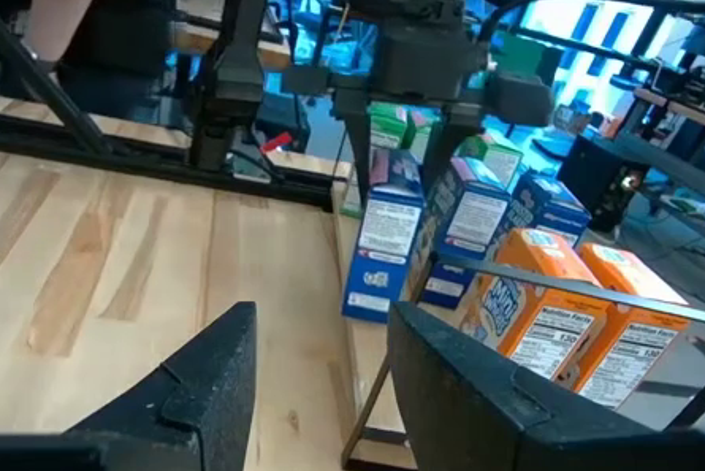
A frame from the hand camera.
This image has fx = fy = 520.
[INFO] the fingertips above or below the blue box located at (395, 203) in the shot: below
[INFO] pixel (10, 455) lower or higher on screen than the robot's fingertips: lower
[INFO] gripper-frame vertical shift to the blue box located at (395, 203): 4.8 cm down
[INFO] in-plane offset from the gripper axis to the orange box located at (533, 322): 14.5 cm to the right and 10.7 cm down
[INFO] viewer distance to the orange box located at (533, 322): 32.6 cm
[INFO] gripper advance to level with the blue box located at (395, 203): 25.4 cm
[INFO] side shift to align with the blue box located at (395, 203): 6.6 cm to the right
